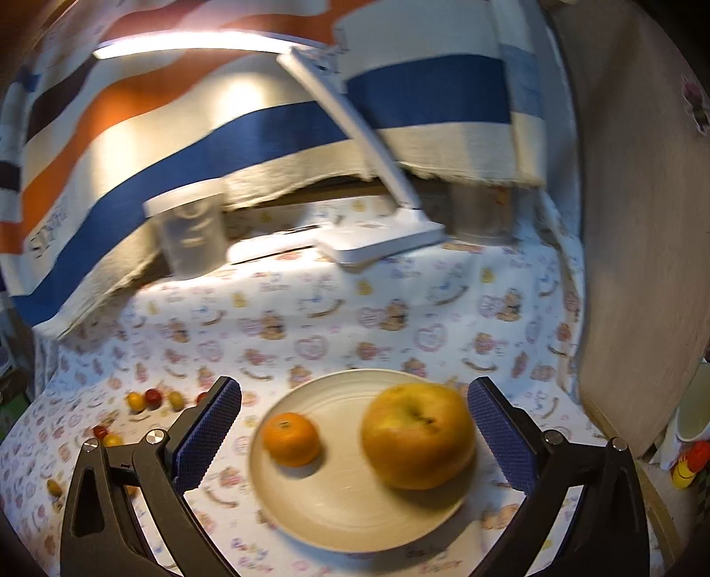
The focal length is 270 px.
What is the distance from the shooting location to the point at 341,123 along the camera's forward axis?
8.94 inches

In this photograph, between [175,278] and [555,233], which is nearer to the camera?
[555,233]

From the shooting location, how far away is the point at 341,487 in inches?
7.23

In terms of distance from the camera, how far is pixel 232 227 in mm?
361

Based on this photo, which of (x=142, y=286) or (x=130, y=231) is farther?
(x=142, y=286)

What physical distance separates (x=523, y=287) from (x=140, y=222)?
0.460 metres

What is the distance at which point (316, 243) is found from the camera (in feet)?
0.953

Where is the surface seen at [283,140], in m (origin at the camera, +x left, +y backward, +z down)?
(0.084, -0.271, -0.185)

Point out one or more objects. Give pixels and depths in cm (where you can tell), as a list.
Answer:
- big yellow apple (417, 435): 14.9 cm
- cream plate (346, 506): 16.7 cm
- wooden panel (644, 266)

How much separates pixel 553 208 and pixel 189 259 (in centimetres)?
42.7

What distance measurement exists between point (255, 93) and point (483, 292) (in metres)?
0.336

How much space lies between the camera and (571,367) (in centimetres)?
24.7

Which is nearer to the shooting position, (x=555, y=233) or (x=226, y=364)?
(x=555, y=233)

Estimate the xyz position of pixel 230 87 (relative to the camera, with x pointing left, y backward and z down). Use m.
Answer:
(0.143, -0.216, -0.242)

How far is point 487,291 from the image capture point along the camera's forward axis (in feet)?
0.876

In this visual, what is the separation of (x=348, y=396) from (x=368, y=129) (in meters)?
0.272

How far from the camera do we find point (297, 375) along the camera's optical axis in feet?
1.012

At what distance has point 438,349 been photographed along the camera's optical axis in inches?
11.43
